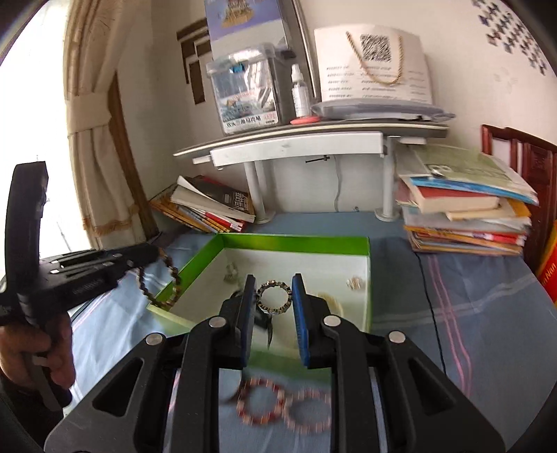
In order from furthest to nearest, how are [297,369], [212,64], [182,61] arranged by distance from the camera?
[182,61] → [212,64] → [297,369]

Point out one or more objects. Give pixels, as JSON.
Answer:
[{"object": "metal-and-bead bracelet", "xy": [274, 298]}]

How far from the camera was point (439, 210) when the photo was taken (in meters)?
0.269

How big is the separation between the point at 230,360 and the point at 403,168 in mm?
371

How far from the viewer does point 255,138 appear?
0.943 ft

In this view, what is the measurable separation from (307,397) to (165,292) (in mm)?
239

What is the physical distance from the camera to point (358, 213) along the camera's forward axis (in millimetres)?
547

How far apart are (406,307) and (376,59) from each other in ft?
1.439

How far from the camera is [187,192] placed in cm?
50.8

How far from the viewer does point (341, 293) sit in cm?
31.1

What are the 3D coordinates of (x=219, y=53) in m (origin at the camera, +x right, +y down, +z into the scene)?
(-0.137, -0.425, 0.385)

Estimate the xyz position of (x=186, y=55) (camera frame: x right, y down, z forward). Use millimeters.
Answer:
(-280, -536, 470)

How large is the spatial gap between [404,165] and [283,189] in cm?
36.1

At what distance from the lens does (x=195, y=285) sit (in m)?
0.337

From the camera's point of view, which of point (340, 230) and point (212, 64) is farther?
point (340, 230)

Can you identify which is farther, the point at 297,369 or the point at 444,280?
the point at 444,280

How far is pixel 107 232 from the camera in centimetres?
41.4

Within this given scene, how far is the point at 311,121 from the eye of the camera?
12.32 inches
